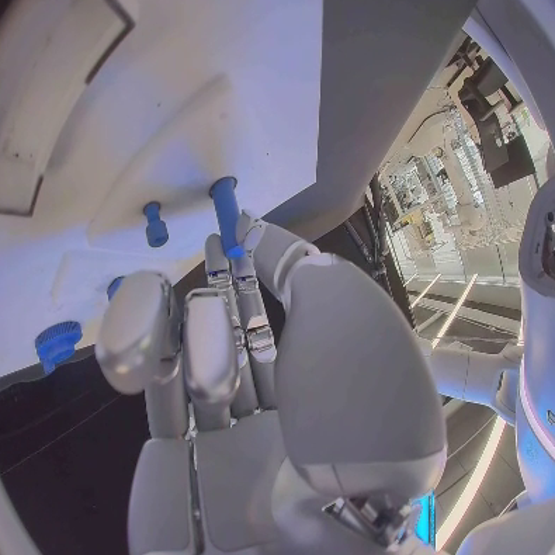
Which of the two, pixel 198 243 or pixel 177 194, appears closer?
pixel 177 194

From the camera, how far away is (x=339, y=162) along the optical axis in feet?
0.693

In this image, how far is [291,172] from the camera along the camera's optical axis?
17.9 centimetres

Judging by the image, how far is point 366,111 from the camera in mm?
139

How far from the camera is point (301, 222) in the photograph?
35.7 centimetres

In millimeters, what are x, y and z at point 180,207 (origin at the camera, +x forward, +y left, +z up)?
(126, 70, 41)

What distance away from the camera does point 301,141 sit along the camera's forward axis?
5.62 inches

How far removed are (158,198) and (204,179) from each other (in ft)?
0.105

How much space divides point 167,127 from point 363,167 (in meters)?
0.275

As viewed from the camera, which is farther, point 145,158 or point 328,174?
point 328,174

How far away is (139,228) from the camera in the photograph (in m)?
0.115

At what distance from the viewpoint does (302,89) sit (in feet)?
0.312

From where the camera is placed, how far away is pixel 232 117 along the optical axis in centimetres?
9.1

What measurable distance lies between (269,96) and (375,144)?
0.589ft

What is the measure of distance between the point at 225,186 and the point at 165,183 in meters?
0.041

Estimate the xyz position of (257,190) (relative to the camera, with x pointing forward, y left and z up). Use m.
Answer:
(0.175, 0.019, 0.066)

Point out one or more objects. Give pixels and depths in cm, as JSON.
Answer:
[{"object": "short blue peg", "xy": [153, 221], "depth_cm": 10.1}, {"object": "tall blue peg", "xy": [224, 208], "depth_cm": 12.4}]

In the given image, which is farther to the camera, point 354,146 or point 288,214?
point 288,214
